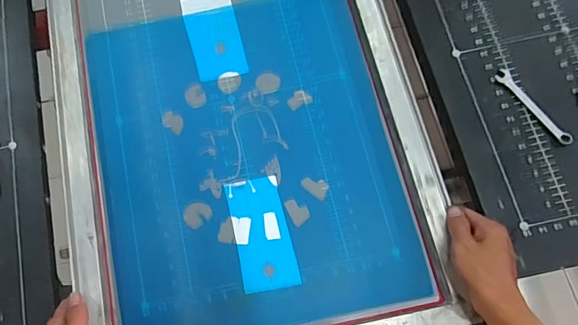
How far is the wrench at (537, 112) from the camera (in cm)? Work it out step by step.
Opposite edges: (496, 72), (572, 143)
Physical span across the view ≈ 13.9 cm
Apparent span = √((572 - 496)² + (143 - 72)²) = 104 px
Focal length ≈ 410 px
Depth = focal length · physical span / apparent span = 410 · 13.9 / 104 = 54.8 cm
